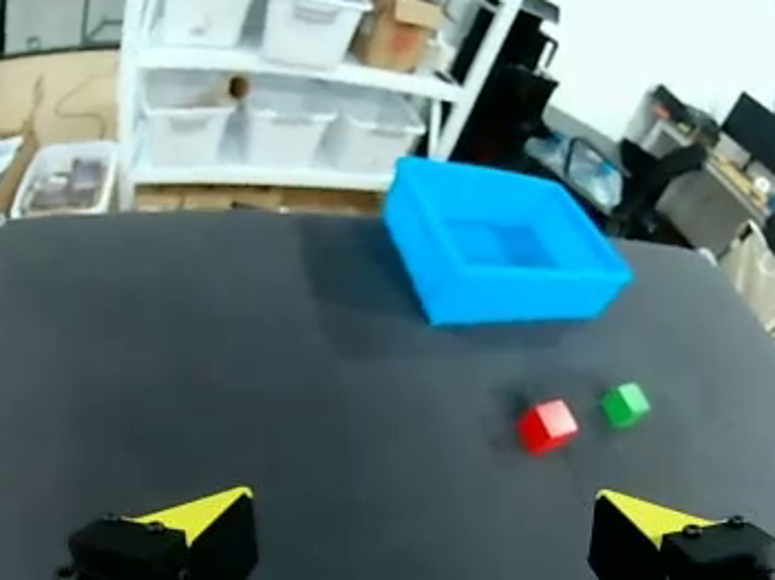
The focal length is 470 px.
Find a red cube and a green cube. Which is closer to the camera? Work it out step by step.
Red cube: pixel (548, 424), depth ≈ 33.9 cm
Green cube: pixel (621, 402), depth ≈ 39.6 cm
Comparison: 33.9 < 39.6
Closer to the camera: red cube
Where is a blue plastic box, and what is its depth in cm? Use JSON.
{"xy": [500, 248], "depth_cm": 52.6}
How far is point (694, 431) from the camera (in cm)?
44.8
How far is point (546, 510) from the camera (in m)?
0.32
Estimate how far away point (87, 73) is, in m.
1.78
